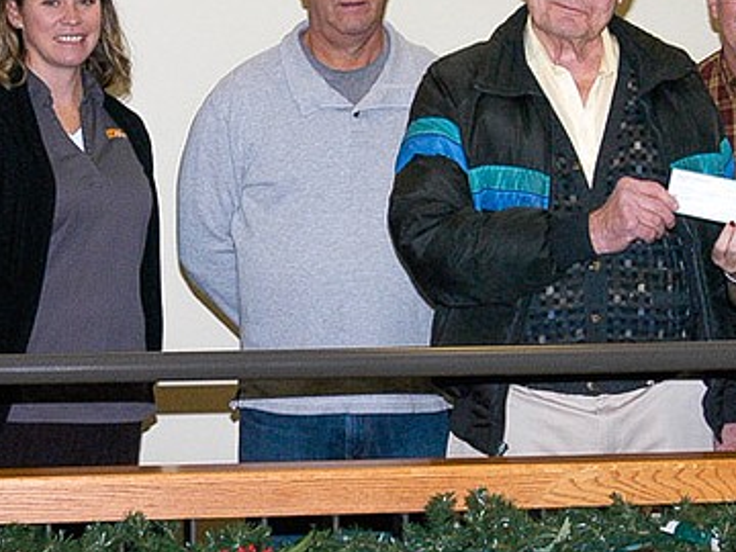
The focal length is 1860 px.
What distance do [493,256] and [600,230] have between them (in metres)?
0.18

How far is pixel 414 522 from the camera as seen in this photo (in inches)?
109

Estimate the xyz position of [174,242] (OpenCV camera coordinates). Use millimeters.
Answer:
(-528, -93, 5106)

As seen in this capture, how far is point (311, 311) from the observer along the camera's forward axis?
13.1ft

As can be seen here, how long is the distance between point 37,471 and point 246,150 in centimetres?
157

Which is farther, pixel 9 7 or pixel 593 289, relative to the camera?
pixel 9 7

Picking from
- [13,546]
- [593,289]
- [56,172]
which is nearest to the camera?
[13,546]

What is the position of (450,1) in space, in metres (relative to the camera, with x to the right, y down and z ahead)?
(0.23, -0.77, 5.18)

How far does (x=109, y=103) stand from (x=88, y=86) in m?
0.07

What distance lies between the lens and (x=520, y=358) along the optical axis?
264 cm

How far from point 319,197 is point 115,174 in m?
0.44

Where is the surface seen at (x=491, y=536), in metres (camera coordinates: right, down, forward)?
(0.17, 0.37, 2.62)

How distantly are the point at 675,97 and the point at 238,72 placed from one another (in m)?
1.15

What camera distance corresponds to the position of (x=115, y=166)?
393 cm

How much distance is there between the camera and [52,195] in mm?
3788

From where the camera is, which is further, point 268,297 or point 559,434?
point 268,297

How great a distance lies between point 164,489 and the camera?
8.54 ft

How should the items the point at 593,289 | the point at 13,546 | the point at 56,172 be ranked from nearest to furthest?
1. the point at 13,546
2. the point at 593,289
3. the point at 56,172

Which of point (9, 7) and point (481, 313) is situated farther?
point (9, 7)

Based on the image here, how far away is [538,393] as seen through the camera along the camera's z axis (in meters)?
3.27

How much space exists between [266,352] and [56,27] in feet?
4.93

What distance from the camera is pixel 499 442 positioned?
10.8ft

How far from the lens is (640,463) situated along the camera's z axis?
272cm
